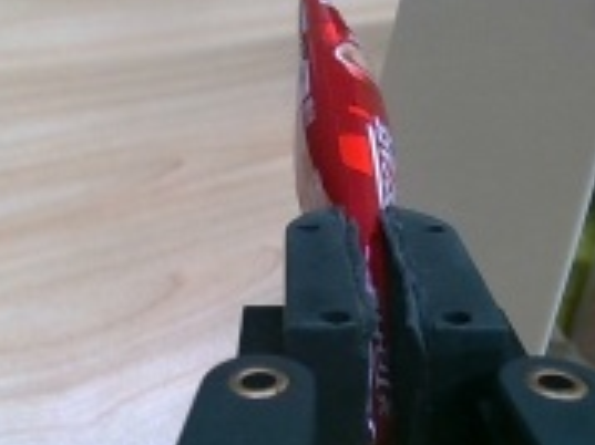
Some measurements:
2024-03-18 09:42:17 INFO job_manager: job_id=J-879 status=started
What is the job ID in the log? The job ID is J-879.
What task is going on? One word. Grasping
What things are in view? A shiny red packet, a dark two-jaw gripper, a light wood-grain surface and a plain grey-beige panel are in view.
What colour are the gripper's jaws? The gripper's jaws are a dark blue-black.
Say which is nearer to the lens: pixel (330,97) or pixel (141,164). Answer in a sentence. That's pixel (330,97).
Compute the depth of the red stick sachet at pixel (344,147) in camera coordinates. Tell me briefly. About 12.1 cm.
